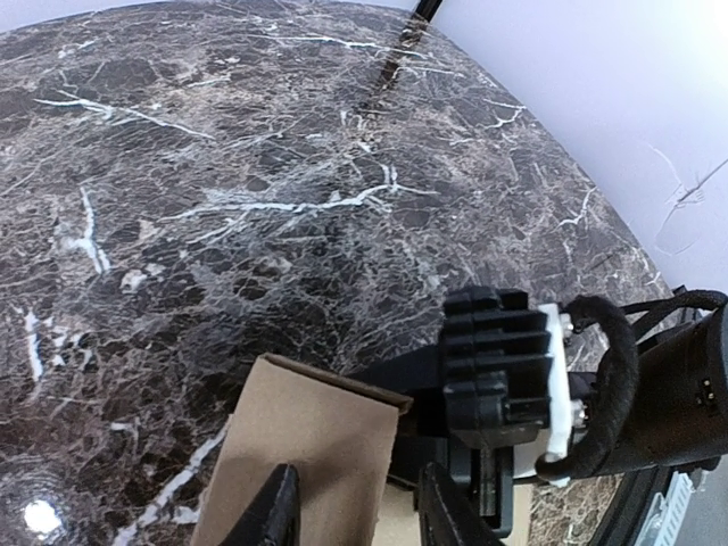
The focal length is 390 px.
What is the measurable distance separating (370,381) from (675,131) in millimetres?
636

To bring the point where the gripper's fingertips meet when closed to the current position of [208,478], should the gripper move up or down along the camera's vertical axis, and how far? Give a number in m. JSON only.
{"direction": "down", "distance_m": 0.045}

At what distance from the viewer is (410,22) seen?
1.906ft

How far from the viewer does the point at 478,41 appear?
2.111 ft

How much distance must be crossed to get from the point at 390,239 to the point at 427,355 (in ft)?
0.489

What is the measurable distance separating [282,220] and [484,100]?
397mm

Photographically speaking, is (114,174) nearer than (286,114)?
Yes

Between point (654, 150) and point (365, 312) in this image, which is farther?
point (654, 150)

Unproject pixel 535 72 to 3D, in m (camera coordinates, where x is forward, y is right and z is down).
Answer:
(0.587, 0.326, -0.365)

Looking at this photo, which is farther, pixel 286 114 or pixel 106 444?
pixel 286 114

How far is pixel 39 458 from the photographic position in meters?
0.132

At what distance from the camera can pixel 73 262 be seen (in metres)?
0.188

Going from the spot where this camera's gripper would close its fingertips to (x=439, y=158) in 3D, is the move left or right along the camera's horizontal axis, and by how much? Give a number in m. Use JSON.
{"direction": "right", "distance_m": 0.082}

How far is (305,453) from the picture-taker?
0.340ft

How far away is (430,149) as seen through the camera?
14.65 inches

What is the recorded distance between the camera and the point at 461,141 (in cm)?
40.6

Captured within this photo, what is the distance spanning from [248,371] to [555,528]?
23.8cm

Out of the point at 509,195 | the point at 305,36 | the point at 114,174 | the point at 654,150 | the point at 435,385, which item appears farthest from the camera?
the point at 654,150

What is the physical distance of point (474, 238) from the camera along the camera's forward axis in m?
0.327

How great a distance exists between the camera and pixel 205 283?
0.216m

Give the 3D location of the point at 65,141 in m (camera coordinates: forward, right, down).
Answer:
(0.222, -0.213, -0.098)

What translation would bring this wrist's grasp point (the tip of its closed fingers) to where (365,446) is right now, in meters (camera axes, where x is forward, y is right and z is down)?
(0.019, 0.001, -0.002)

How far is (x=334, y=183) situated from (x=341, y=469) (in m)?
0.230

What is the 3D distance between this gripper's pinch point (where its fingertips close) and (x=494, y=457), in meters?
0.070

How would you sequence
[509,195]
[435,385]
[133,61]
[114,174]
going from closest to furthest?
1. [435,385]
2. [114,174]
3. [133,61]
4. [509,195]

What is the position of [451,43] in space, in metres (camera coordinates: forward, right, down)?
(0.595, 0.171, -0.409)

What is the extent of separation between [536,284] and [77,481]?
1.204 feet
